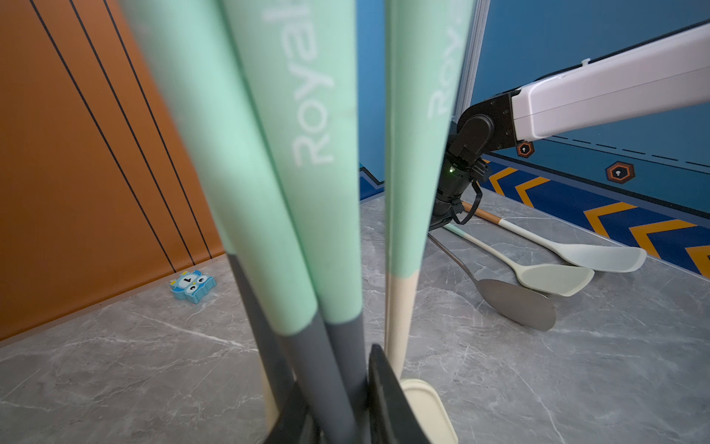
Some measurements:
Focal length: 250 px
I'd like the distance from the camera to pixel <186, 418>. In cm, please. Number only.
29.5
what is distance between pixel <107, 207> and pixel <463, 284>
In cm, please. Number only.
63.1
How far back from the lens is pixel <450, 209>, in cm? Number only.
41.3
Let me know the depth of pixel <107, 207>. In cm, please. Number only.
42.5
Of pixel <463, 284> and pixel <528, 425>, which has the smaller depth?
pixel <528, 425>
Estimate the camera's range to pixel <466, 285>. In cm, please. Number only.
43.7
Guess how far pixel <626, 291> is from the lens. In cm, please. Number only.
41.2
